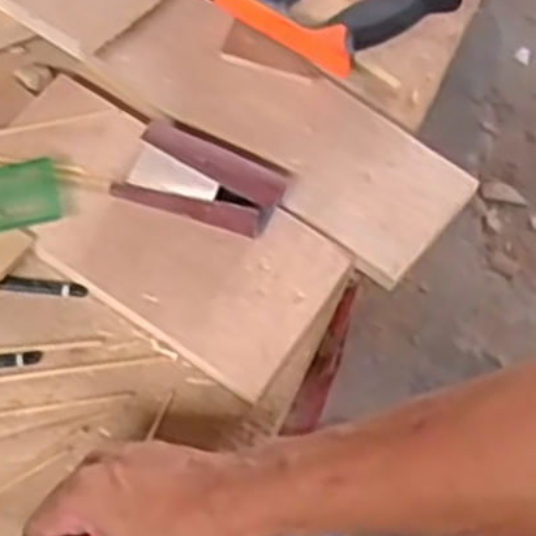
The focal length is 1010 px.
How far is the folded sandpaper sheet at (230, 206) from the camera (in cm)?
66.7
